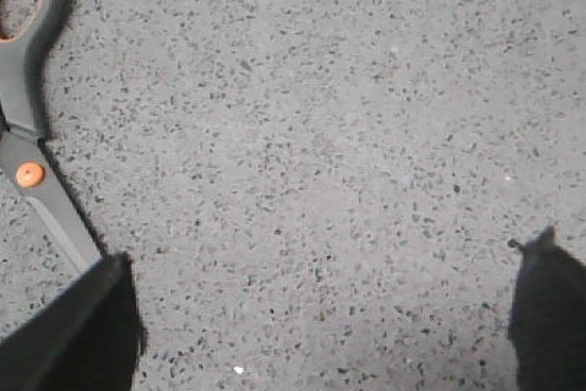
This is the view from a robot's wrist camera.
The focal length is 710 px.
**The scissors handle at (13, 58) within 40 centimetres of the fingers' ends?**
yep

